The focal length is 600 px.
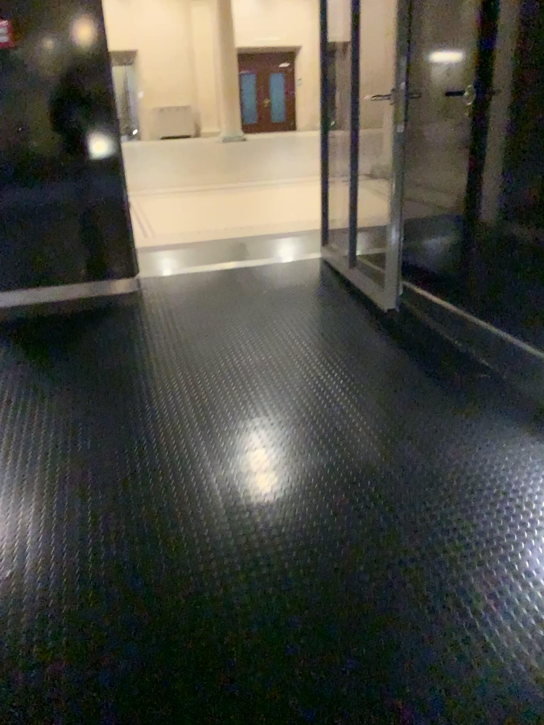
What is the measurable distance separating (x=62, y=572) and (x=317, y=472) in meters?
0.88

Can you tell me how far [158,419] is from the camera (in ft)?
8.07

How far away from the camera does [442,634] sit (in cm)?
151

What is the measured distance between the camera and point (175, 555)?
177cm

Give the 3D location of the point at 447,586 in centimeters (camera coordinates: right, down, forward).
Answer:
(48, 63, 164)

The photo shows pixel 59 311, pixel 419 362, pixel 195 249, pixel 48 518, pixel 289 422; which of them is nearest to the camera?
pixel 48 518

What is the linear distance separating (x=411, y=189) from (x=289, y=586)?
81.6 inches

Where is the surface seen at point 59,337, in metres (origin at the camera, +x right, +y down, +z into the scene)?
(-1.11, -0.09, 3.17)

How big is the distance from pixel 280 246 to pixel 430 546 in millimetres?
3149

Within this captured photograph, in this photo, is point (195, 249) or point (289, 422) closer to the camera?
point (289, 422)

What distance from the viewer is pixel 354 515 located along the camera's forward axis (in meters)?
1.91

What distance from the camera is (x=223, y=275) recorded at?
171 inches

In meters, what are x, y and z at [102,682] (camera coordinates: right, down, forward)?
(-0.40, 0.78, 1.43)

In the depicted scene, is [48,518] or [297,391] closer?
[48,518]

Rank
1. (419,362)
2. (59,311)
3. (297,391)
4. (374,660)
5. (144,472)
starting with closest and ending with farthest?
1. (374,660)
2. (144,472)
3. (297,391)
4. (419,362)
5. (59,311)

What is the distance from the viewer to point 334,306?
3545 mm

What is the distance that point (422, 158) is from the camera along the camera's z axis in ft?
9.53

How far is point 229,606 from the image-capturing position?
161cm

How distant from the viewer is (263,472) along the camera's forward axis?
213 centimetres

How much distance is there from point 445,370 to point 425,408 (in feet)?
1.16

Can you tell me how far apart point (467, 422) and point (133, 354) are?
1580mm

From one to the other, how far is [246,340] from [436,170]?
1242 mm

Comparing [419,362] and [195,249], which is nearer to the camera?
[419,362]
